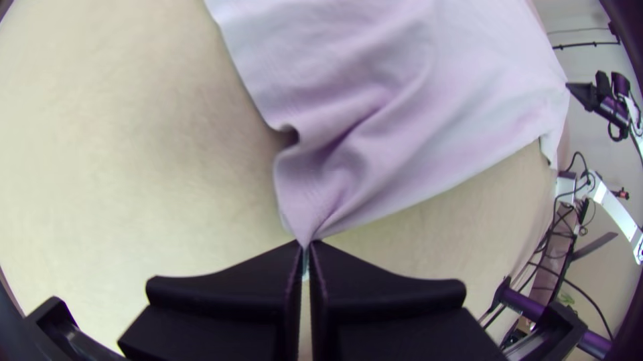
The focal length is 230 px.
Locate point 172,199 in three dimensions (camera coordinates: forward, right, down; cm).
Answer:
(10.6, -7.0, 0.9)

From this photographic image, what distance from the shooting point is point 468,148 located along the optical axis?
0.15 meters

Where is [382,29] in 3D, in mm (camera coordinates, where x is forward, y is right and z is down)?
(117, 47, -98)

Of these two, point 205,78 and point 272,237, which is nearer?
point 205,78

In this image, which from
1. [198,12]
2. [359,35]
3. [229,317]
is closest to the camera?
[229,317]

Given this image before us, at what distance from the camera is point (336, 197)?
123mm

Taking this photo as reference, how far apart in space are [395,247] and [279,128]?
10.9 cm

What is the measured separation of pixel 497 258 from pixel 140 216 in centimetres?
35.5

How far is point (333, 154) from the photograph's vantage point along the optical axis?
0.403 ft

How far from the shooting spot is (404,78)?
0.420 feet

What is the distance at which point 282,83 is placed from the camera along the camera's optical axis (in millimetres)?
111

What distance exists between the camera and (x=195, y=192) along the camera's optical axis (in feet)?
0.36

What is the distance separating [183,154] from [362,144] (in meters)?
0.10

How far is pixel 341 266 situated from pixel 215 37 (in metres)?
0.12

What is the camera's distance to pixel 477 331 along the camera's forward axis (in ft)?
0.10

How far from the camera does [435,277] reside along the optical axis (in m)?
0.17

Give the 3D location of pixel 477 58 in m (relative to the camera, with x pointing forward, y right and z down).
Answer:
(0.144, 0.156, -0.114)

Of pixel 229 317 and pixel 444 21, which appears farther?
pixel 444 21

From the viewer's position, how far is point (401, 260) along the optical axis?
0.497 feet

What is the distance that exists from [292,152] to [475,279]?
24.6cm

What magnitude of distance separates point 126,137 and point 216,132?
0.174ft

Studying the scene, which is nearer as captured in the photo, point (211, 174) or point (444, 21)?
point (211, 174)

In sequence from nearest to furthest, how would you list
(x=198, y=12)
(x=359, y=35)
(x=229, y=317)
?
(x=229, y=317) < (x=198, y=12) < (x=359, y=35)
